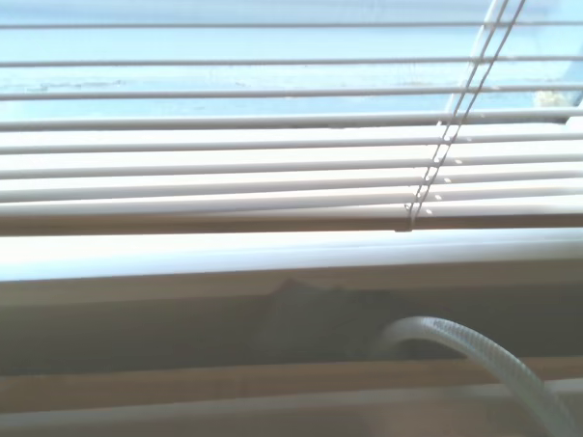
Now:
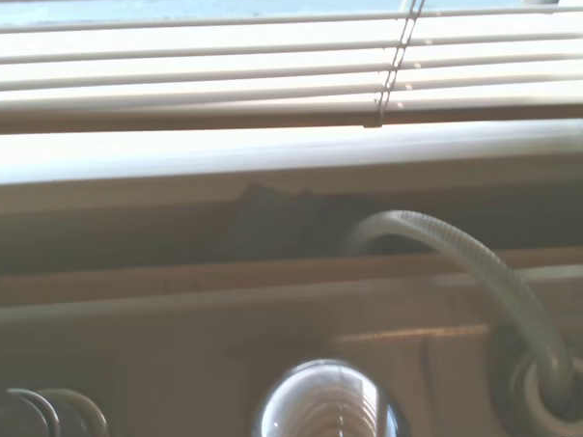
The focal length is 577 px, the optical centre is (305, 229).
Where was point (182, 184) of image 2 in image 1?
[224, 280]
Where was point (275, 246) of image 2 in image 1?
[308, 339]
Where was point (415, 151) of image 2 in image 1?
[442, 253]
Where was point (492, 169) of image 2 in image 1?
[515, 271]
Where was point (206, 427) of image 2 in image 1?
out of view
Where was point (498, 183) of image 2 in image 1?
[521, 285]
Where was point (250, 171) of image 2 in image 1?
[288, 268]
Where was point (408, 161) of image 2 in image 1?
[436, 262]
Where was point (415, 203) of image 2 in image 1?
[442, 301]
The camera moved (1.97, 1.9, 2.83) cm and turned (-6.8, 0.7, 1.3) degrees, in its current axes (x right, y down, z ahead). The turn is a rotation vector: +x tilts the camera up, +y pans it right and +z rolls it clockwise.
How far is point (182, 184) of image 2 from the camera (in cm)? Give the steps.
Match in image 1: (224, 280)
Lens distortion: small
Without the rotation = (224, 280) rotated by (6.8, -0.7, -1.3) degrees = (217, 213)
Shift in x = 217 - 182 = 35 px
Pixels from centre = 217 - 305 = -88 px
Depth = (focal length * move right - pixels from centre * move ahead) / shift = (577 * 1.97 - (-88) * 2.83) / 35 = (1136.69 - (-249.04)) / 35 = 1385.73 / 35 = 39.6 cm
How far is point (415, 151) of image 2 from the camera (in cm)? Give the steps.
Match in image 1: (442, 253)
Lens distortion: small
Without the rotation = (442, 253) rotated by (6.8, -0.7, -1.3) degrees = (435, 181)
Shift in y = 181 - 151 = 30 px
Pixels from centre = 181 - 229 = -48 px
Depth = (focal length * move down - pixels from centre * move ahead) / shift = (577 * 1.9 - (-48) * 2.83) / 30 = (1096.3 - (-135.84)) / 30 = 1232.14 / 30 = 41.1 cm
